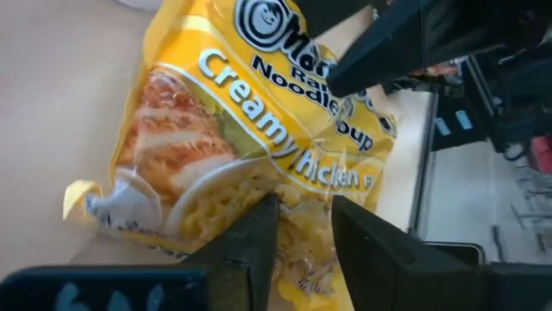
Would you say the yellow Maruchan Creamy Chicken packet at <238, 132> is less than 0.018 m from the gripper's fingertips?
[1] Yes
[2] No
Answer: [2] No
